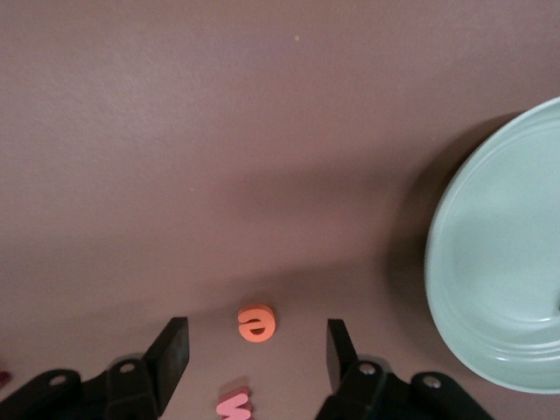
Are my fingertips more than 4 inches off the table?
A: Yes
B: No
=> B
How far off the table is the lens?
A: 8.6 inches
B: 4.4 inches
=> A
